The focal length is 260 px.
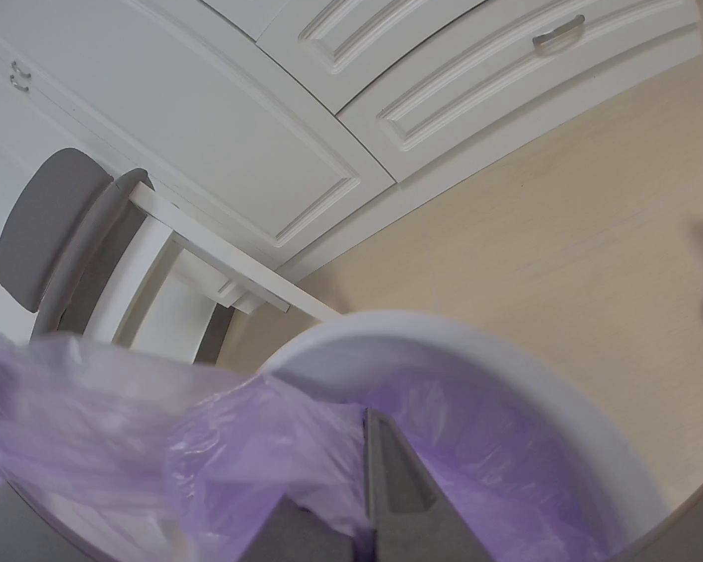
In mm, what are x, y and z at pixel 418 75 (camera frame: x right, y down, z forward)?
(105, -327, 334)

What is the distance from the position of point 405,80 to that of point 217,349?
3.776 ft

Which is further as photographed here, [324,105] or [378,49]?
[324,105]

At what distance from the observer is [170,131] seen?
0.42 meters

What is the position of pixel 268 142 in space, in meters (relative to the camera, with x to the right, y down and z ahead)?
(-0.161, -0.267, 0.447)

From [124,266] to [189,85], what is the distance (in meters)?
0.36

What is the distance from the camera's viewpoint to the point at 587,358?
0.20m

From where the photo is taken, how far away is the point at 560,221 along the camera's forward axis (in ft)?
0.95

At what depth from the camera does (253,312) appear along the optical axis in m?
0.96

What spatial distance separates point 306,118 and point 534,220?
41.3cm

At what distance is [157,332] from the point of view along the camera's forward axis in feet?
2.93

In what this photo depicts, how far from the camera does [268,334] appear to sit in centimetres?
76.8

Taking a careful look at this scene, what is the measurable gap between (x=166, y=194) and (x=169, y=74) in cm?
30.2

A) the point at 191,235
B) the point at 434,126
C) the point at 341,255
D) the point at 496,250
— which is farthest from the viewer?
the point at 341,255

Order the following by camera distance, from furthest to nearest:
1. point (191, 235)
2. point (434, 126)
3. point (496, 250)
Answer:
point (434, 126) > point (496, 250) > point (191, 235)

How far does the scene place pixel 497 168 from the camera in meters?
0.43

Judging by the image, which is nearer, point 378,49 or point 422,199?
point 378,49

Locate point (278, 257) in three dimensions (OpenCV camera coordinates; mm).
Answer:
(-205, -65, 706)

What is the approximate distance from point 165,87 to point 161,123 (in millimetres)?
80

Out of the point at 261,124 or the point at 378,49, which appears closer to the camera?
the point at 378,49

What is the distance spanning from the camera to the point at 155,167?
0.48m

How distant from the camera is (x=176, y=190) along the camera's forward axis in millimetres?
538

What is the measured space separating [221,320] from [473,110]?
3.901ft
